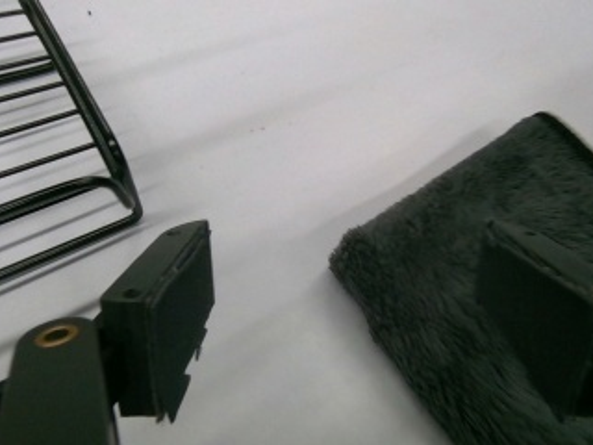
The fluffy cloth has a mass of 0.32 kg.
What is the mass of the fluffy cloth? 0.32 kg
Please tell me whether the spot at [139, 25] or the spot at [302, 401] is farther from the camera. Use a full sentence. When the spot at [139, 25] and the spot at [302, 401] are compared by camera distance, the farther is the spot at [139, 25].
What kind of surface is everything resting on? Everything is resting on a plain white surface.
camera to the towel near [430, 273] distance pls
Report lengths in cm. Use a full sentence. The scene depth at the towel near [430, 273] is 15.5cm.
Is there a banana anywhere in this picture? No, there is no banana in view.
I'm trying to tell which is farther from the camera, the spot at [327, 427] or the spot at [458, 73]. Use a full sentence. Measured from the camera, the farther of the spot at [327, 427] and the spot at [458, 73] is the spot at [458, 73].
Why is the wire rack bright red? The wire rack is actually black, not bright red.
